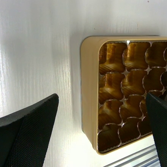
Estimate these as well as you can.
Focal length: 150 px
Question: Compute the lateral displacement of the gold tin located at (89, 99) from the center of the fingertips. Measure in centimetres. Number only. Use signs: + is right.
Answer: -1.8

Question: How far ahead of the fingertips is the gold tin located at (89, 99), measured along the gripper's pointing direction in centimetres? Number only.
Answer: 3.2

